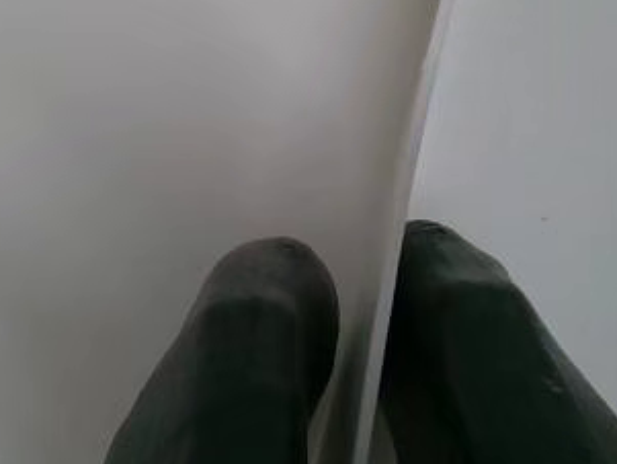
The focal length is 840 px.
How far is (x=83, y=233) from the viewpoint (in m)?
0.127

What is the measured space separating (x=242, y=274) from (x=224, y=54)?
73mm

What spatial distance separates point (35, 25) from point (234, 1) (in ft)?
0.124

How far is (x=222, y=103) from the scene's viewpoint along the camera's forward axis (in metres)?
0.138

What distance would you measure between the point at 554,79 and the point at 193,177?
5.9 centimetres

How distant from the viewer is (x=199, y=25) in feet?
0.482

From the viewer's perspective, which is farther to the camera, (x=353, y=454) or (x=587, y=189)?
(x=587, y=189)

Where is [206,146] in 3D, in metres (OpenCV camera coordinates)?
(-0.017, -0.014, 0.134)

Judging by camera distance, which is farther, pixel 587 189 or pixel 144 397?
pixel 587 189

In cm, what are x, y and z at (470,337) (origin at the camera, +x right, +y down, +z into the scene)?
(1.3, 0.9, 7.0)

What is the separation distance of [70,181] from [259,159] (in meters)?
0.031

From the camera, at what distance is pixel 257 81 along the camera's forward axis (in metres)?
0.139

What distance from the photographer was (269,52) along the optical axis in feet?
0.465

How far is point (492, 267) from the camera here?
80 millimetres

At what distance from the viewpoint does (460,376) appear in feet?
0.222

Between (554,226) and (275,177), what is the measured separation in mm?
42

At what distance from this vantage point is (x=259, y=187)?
129 mm

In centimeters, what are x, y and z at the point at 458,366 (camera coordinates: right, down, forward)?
(1.2, 1.1, 6.8)

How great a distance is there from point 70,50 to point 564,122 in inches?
3.38

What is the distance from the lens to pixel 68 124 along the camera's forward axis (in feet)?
0.458
